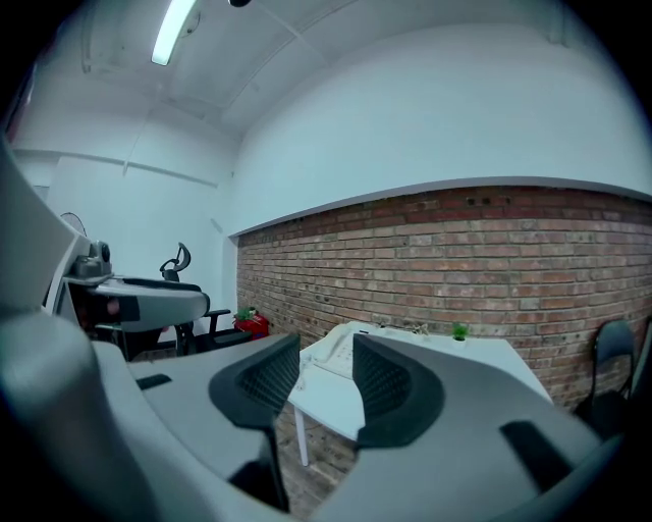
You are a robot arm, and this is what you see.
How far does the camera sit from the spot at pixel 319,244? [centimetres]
Close to 103.4 cm.
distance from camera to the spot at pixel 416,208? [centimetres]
68.0 cm or so.
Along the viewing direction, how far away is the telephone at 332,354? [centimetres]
It's roughly 44.5 cm from the lens.
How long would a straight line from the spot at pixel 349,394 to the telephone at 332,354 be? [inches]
Close to 5.7 in.
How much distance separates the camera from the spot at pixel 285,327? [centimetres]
Around 118.8 cm.
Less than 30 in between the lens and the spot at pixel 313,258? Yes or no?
no
